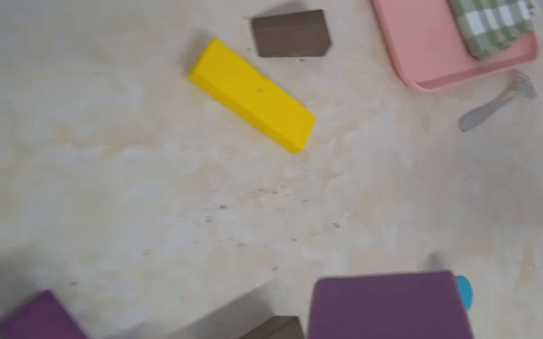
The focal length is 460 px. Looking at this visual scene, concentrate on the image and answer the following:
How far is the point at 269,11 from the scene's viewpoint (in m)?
0.362

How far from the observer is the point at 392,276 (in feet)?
0.293

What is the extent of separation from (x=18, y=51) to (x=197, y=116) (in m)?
0.098

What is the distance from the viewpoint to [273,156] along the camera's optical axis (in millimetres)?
340

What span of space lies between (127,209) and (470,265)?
317 millimetres

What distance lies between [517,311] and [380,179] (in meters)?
0.223

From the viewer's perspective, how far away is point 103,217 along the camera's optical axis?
28.0 centimetres

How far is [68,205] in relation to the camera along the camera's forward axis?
27.3 centimetres

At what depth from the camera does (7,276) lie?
256 millimetres

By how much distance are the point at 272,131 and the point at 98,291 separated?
13.5 centimetres

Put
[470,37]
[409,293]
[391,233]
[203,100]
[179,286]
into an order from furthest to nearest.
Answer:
[470,37] > [391,233] > [203,100] > [179,286] > [409,293]

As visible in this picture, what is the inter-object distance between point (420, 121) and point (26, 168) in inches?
12.37

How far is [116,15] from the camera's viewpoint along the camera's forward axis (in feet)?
0.995

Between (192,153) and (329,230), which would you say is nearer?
(192,153)

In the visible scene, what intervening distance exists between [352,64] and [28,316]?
27.9 cm

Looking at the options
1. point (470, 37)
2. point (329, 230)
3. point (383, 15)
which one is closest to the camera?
point (329, 230)

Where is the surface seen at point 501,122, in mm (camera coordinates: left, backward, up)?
(-279, -505, 52)

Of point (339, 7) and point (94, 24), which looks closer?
point (94, 24)

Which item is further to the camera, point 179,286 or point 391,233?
point 391,233

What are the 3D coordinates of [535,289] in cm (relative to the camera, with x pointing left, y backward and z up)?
(-30.0, -47.7, -13.0)

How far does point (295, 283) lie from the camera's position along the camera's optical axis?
1.083 ft

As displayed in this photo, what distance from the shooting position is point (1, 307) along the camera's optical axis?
0.830 ft

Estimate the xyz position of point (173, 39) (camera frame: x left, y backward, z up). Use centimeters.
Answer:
(6.0, -31.8, 8.0)
